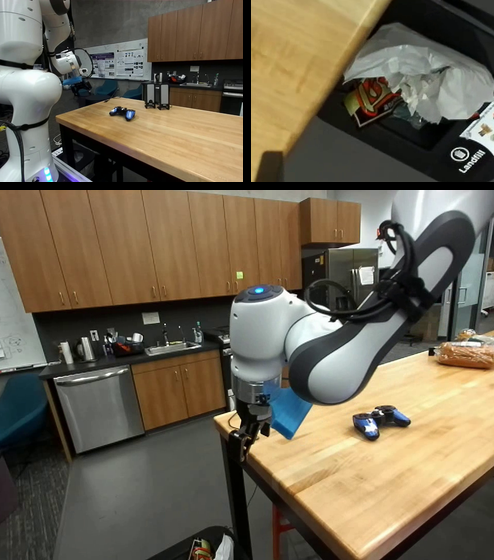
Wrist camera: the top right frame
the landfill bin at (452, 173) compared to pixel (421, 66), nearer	Pixel (421, 66).
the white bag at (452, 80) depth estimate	60.1 centimeters.
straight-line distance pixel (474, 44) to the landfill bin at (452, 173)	26.7 centimeters.
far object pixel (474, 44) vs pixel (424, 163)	Pixel (424, 163).
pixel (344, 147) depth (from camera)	105.5 centimeters.
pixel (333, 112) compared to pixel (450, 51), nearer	Pixel (450, 51).
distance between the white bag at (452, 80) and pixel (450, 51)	7.1 centimeters.
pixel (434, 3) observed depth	67.8 centimeters.
